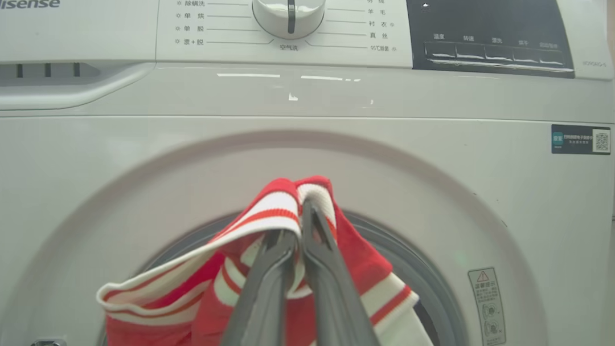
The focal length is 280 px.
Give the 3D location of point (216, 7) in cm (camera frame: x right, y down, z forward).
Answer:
(-6.6, -12.0, 19.2)

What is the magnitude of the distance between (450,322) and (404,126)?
0.513 feet

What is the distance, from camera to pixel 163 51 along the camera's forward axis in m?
0.182

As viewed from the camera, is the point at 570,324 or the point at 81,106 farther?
the point at 570,324

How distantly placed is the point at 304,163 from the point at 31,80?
7.94 inches

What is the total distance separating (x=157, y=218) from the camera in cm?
18.5

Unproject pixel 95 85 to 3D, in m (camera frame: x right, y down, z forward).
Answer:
(-0.148, -0.061, 0.181)

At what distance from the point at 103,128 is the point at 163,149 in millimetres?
42

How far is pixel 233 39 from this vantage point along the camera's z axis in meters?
0.192

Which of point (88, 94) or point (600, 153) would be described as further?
point (600, 153)

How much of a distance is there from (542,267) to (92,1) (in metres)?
0.390

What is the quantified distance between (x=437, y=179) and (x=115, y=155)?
0.228 m

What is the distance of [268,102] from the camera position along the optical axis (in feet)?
0.635

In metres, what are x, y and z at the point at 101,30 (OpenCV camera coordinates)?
(-0.144, -0.100, 0.179)

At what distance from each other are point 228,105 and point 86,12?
0.121 metres

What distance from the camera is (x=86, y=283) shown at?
0.181 m

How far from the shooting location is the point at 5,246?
6.50 inches

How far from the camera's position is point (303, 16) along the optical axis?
0.182 metres

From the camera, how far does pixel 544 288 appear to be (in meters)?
0.225

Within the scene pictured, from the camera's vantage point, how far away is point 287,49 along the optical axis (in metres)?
0.198
